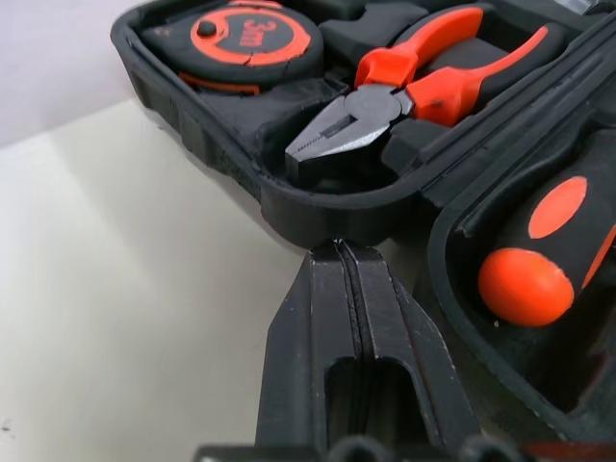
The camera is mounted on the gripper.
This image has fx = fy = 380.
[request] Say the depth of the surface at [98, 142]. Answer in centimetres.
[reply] I'd estimate 14.5 centimetres.
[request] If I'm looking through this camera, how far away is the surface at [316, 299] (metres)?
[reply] Approximately 0.067 metres.
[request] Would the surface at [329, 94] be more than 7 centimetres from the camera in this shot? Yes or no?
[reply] yes
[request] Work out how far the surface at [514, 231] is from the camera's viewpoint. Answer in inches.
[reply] Somewhere near 3.9 inches.
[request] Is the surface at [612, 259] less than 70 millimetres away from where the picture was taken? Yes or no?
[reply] no
